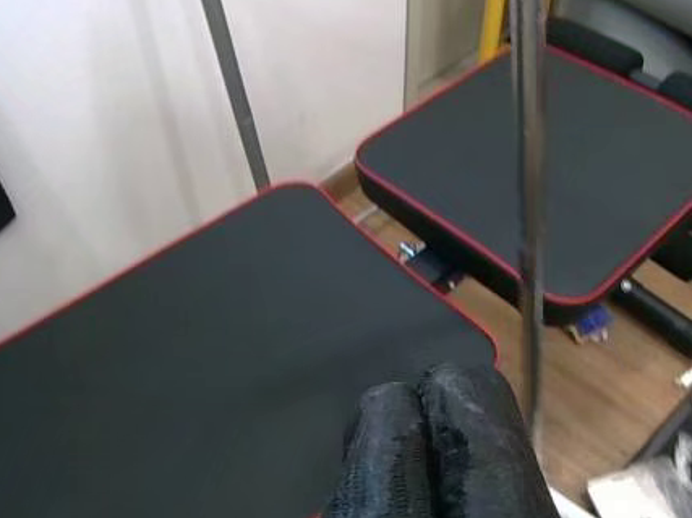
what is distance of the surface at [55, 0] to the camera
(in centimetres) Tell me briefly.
The z-distance from the camera to the surface at [55, 0] is 69 cm.
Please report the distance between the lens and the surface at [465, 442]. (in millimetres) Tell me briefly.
The camera is separated from the surface at [465, 442] by 74 mm.
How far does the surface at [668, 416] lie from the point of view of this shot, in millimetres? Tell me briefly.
The surface at [668, 416] is at a depth of 900 mm.
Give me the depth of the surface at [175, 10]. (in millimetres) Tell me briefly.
Seen from the camera, the surface at [175, 10] lies at a depth of 789 mm.
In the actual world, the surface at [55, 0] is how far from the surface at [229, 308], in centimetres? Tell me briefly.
Taking depth into account, the surface at [55, 0] and the surface at [229, 308] are 40 cm apart.
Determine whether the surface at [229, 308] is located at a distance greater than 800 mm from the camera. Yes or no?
no
